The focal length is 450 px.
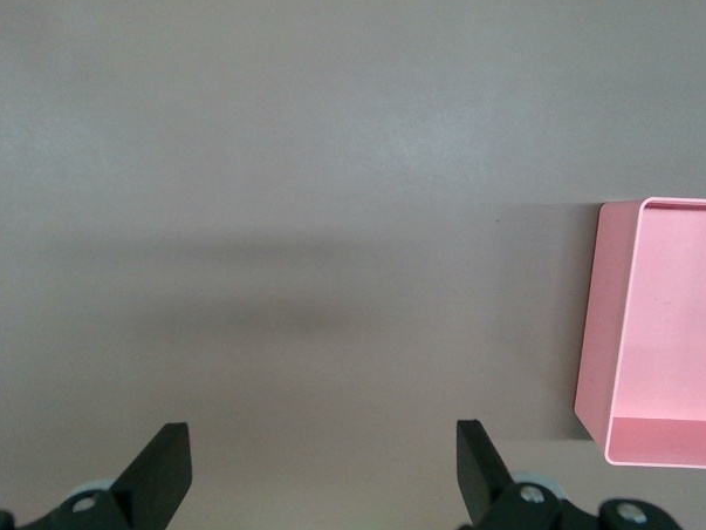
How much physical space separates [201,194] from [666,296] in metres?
0.633

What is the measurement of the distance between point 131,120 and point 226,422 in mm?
427

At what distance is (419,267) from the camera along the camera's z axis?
601mm

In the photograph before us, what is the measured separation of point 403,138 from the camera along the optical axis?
0.571m

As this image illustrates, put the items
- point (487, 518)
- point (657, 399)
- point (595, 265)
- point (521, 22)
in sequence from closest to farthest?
point (487, 518)
point (521, 22)
point (595, 265)
point (657, 399)

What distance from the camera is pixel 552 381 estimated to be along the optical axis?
24.65 inches

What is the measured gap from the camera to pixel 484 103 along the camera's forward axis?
0.562 meters

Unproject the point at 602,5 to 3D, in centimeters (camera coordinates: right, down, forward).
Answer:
(30.2, -31.4, 53.9)

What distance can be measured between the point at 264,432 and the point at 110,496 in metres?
0.569

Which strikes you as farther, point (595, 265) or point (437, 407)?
point (437, 407)

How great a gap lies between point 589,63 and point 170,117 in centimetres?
52.8

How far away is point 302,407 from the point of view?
638mm

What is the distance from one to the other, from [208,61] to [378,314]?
1.273ft

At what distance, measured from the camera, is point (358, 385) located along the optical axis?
0.631 meters

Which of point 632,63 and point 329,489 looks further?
point 329,489

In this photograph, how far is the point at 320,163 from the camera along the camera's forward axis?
1.897ft

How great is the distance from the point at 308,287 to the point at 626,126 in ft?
1.497

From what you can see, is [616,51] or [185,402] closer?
[616,51]

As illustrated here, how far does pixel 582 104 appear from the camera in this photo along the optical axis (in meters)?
0.560

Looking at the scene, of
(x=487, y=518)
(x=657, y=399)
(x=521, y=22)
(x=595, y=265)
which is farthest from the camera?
(x=657, y=399)

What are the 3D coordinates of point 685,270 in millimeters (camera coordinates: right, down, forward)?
(443, 7, 596)

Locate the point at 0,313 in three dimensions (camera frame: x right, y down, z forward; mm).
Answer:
(-485, 67, 620)

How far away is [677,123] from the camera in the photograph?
562 mm
